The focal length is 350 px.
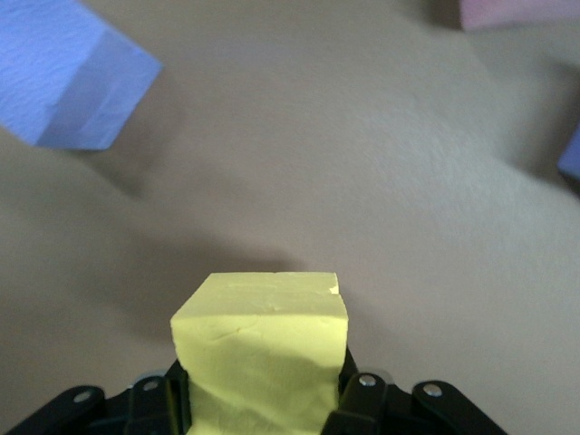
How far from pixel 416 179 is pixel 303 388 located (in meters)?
0.134

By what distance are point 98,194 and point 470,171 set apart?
219 millimetres

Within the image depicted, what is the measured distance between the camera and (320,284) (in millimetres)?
153

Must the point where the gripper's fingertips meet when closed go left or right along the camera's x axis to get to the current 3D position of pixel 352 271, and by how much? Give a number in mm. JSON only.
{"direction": "right", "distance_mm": 47}

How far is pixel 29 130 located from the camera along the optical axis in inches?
5.78

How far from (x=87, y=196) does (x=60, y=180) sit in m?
0.019

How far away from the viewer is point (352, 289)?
212mm

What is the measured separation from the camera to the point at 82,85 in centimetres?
15.2

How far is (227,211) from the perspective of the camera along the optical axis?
0.207m

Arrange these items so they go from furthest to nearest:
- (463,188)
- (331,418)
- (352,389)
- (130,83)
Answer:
(463,188) → (130,83) → (352,389) → (331,418)

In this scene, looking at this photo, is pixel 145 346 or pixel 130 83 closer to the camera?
pixel 130 83

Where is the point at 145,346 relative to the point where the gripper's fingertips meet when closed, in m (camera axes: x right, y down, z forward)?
(-0.082, 0.021, 0.055)

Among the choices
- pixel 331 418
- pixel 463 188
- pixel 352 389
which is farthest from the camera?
pixel 463 188

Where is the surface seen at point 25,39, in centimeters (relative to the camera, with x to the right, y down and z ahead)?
(-10.9, -7.3, 14.2)

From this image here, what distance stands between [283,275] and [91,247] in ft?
0.415

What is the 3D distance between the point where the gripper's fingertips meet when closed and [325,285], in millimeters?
42

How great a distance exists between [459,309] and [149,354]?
195 millimetres

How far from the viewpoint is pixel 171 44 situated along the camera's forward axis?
19.6 centimetres

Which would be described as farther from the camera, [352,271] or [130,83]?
[352,271]

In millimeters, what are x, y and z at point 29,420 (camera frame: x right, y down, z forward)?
(-72, 55, 96)

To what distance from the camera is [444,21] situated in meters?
0.191

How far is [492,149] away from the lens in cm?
20.0

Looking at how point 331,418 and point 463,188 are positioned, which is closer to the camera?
point 331,418

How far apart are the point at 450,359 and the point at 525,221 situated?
95 millimetres

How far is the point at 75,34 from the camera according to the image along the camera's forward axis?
0.463 ft

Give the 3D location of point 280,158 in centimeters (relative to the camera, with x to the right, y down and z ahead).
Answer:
(-0.7, -3.5, 20.3)

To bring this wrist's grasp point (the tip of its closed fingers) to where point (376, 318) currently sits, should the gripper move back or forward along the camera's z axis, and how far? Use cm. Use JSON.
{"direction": "forward", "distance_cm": 5.1}
